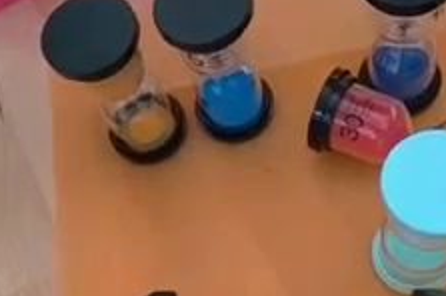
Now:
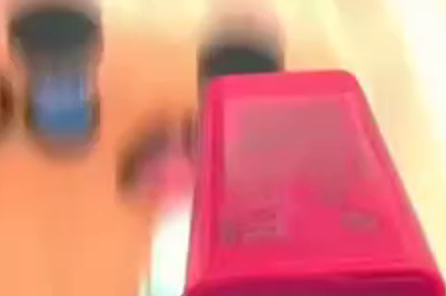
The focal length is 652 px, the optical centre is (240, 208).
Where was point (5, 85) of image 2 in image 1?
[169, 97]
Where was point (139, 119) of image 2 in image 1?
[309, 81]
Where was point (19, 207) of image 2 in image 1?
[221, 207]
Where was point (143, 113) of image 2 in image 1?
[311, 74]
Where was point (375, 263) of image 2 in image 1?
moved
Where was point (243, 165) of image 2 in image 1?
out of view
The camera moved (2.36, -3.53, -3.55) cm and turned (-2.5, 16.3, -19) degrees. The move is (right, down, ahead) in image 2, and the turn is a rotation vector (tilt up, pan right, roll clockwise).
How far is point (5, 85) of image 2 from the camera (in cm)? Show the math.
Match in image 1: (169, 97)
Lens distortion: small
Without the rotation = (169, 97) rotated by (2.5, -16.3, 19) degrees = (22, 9)
Disparity in y = 9 - 85 = -76 px
Pixels from centre = 9 - 208 = -199 px
Depth = (focal length × move down - pixels from centre × move ahead) / disparity = (652 × (-3.53) - (-199) × (-3.55)) / (-76) = (-2301.56 - 706.45) / (-76) = -3008.01 / (-76) = 39.6 cm
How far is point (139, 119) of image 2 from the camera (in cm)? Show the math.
Match in image 1: (309, 81)
Lens distortion: small
Without the rotation = (309, 81) rotated by (2.5, -16.3, 19) degrees = (168, 50)
Disparity in y = 50 - 119 = -69 px
Pixels from centre = 50 - 208 = -158 px
Depth = (focal length × move down - pixels from centre × move ahead) / disparity = (652 × (-3.53) - (-158) × (-3.55)) / (-69) = (-2301.56 - 560.9) / (-69) = -2862.46 / (-69) = 41.5 cm
